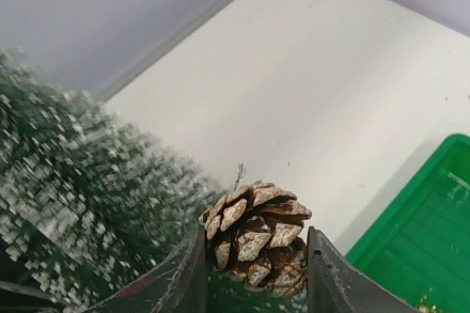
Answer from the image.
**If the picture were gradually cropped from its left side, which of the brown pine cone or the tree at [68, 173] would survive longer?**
The brown pine cone

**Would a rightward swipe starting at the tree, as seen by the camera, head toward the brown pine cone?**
Yes

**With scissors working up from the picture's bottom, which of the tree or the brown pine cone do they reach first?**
The brown pine cone

